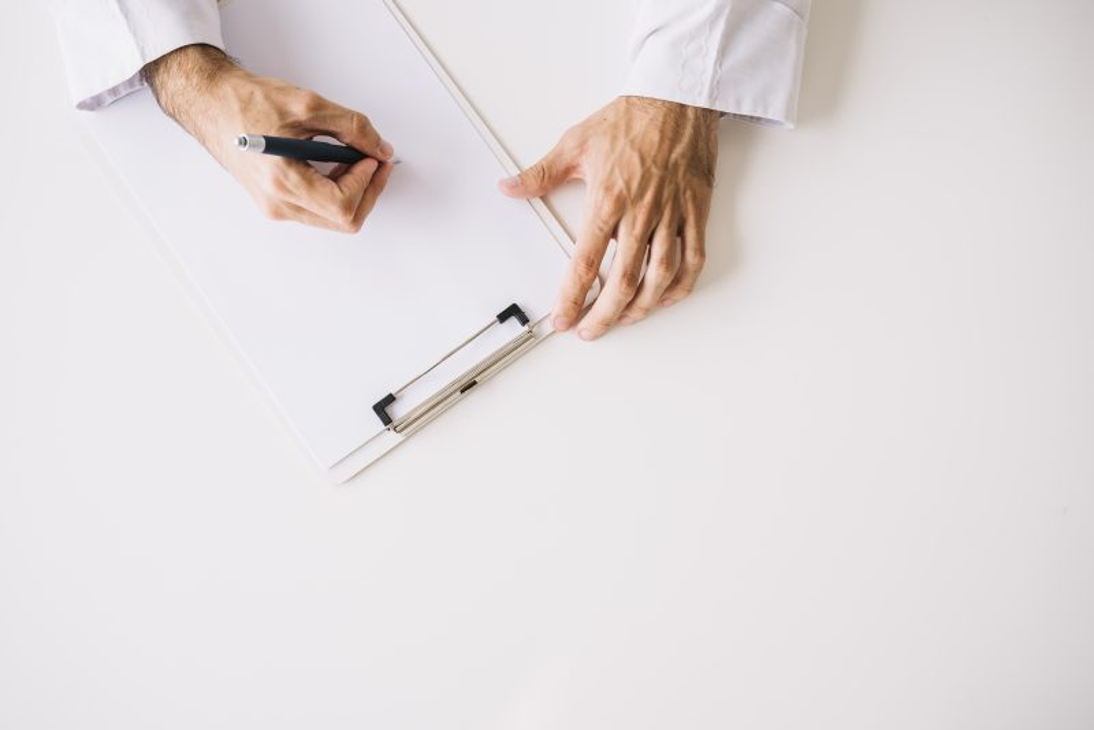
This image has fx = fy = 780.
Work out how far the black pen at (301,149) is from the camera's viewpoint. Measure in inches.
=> 22.4
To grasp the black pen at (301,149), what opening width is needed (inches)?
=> 0.6
